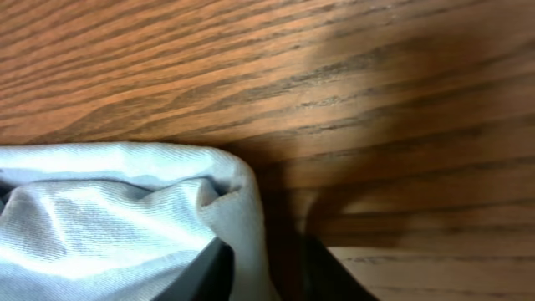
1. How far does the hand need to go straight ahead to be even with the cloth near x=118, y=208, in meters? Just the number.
0.017
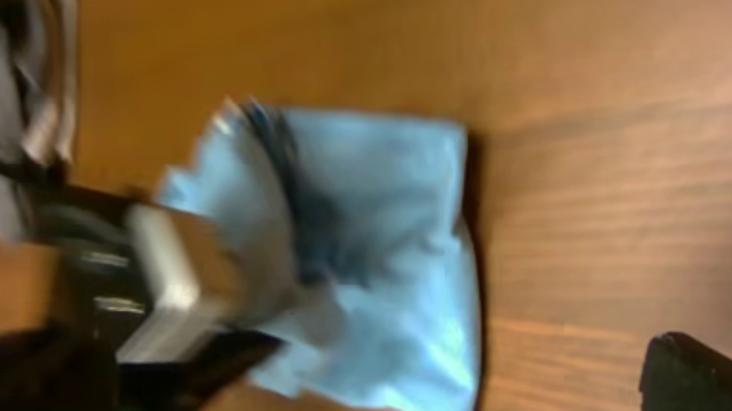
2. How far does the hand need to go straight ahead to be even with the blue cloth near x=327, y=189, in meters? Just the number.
0.292
